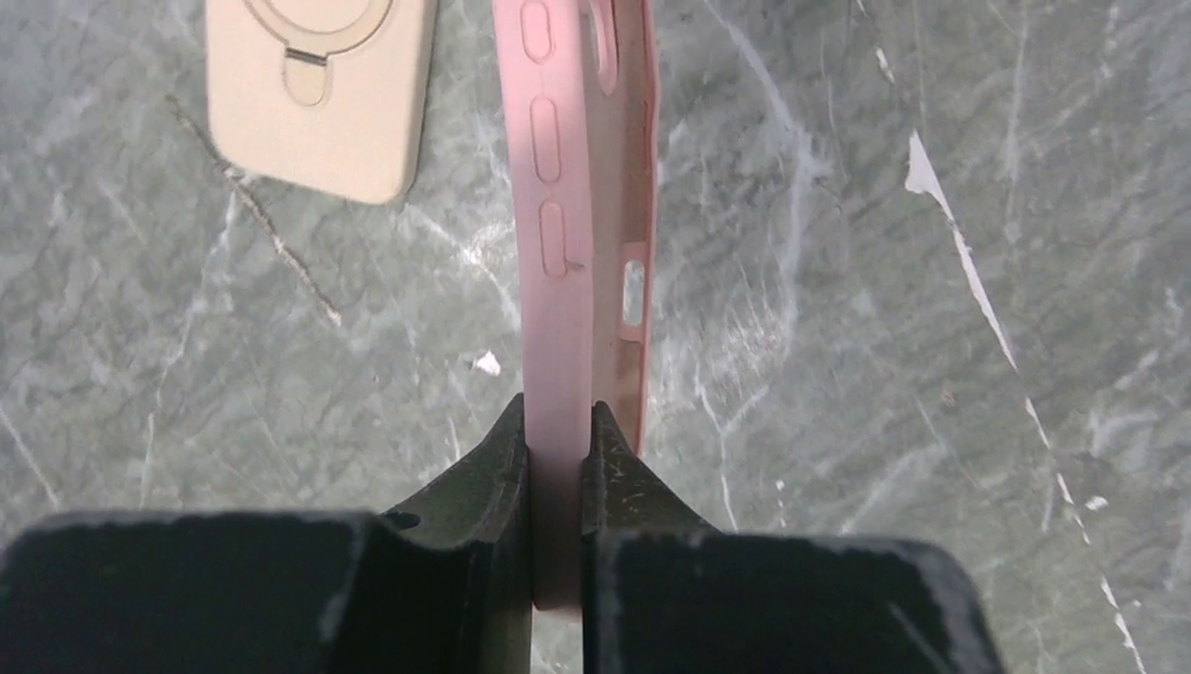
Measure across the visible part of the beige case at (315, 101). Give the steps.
Actual span ≈ 7.9 cm
Opposite edges: (208, 101), (423, 101)
Span in pixels = 423 − 208 = 215 px
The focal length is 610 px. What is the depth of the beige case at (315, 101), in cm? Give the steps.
Depth = focal length × actual span / span in pixels = 610 × 7.9 / 215 = 22.4 cm
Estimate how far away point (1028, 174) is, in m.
0.201
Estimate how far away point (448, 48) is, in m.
0.207
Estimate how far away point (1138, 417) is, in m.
0.230
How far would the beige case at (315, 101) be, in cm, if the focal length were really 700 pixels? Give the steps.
Depth = focal length × actual span / span in pixels = 700 × 7.9 / 215 = 25.7 cm
